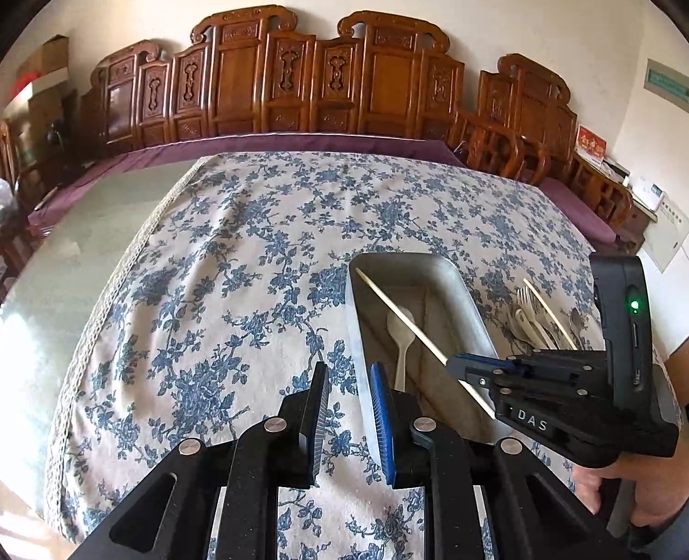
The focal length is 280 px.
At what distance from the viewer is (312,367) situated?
0.842ft

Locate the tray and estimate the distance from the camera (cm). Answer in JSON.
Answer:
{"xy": [466, 293], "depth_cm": 27.2}

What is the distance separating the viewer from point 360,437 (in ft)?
0.699

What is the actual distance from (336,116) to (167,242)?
105.6 centimetres

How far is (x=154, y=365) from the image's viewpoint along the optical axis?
23.7 centimetres

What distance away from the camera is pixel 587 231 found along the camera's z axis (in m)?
0.844

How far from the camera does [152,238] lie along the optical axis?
0.378m

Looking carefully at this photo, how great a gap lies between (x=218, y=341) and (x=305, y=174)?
404 millimetres

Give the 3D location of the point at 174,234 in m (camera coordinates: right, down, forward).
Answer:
(-0.266, -0.076, 0.384)

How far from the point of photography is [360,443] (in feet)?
0.687

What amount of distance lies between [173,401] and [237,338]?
9.4 cm

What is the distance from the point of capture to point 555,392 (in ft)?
0.392

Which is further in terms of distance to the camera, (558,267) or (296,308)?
(558,267)

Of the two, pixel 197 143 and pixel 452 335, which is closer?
pixel 452 335

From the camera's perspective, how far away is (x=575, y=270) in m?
0.428

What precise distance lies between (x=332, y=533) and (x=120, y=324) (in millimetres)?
317

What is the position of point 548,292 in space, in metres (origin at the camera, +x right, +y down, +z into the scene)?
(0.326, 0.014, 0.368)

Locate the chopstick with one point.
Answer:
[420, 334]

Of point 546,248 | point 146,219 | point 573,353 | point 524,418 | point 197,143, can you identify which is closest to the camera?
point 524,418
